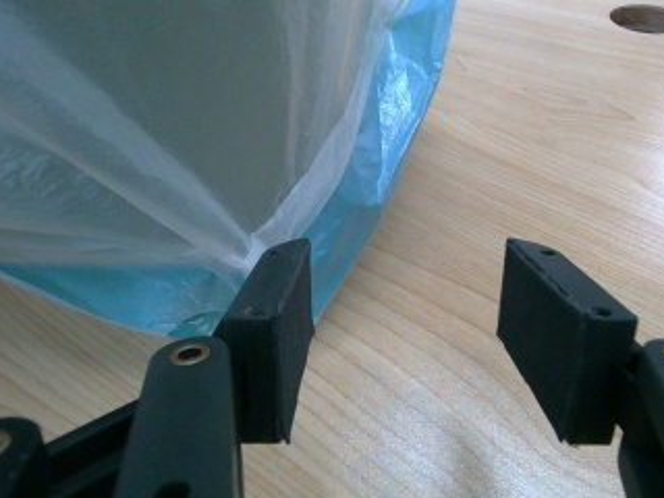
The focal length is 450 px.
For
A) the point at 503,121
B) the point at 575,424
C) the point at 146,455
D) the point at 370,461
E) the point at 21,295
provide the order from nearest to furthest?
the point at 146,455
the point at 575,424
the point at 370,461
the point at 21,295
the point at 503,121

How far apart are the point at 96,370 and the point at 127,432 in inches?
4.21

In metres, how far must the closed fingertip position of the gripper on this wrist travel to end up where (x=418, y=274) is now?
0.063

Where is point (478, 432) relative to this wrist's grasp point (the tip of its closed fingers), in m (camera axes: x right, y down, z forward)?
(0.026, 0.046, 0.019)

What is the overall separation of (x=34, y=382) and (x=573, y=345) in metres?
0.170

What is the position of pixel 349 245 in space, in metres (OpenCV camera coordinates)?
(0.007, -0.001, 0.179)

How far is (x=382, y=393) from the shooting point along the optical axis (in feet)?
0.468

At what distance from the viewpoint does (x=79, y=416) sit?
0.151 metres

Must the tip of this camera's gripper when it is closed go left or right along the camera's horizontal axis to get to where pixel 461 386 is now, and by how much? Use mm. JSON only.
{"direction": "right", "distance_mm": 24}

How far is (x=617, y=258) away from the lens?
16.6cm

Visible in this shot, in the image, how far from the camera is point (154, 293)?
0.169 metres

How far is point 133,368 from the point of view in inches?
6.28

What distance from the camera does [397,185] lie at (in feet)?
0.673

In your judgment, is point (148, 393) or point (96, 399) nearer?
point (148, 393)

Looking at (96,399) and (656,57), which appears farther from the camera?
(656,57)

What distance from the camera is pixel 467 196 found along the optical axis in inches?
7.80

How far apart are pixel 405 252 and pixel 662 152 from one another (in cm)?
14.0

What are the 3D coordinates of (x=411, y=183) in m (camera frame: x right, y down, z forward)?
(0.037, -0.030, 0.207)

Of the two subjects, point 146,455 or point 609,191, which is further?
point 609,191

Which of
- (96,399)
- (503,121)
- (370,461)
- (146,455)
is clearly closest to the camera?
(146,455)

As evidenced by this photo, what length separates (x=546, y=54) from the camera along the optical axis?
0.909 ft

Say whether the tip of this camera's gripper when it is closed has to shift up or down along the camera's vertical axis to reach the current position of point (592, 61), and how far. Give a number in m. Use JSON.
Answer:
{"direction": "up", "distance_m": 0.125}

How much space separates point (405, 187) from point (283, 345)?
143 millimetres

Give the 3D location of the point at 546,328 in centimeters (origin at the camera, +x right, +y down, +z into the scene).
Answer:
(4.0, 1.5, 8.1)

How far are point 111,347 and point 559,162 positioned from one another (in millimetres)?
206

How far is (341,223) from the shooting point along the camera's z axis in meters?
0.183

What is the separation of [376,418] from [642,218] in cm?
13.8
